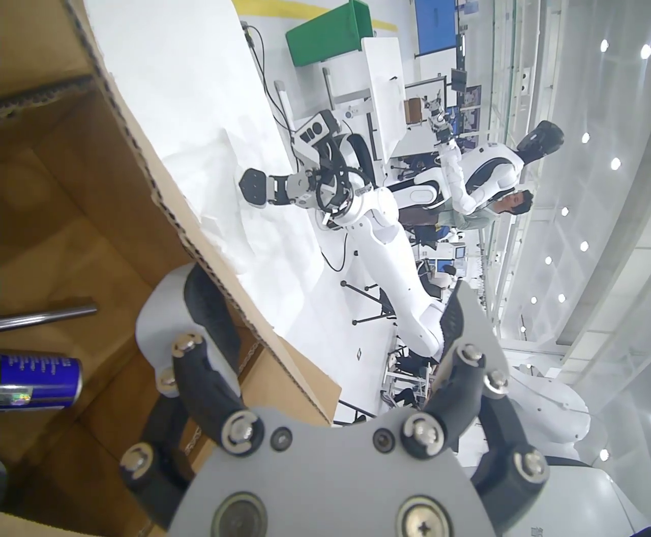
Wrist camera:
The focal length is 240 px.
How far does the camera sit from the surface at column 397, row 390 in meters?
Around 3.739 metres.
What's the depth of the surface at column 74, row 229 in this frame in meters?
Approximately 0.219 metres.
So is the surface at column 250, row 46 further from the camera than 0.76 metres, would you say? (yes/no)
yes
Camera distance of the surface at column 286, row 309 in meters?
0.562 metres or so.
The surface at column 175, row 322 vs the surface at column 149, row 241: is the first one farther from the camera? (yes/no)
no
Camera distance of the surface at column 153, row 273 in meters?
It's about 0.254 metres away.
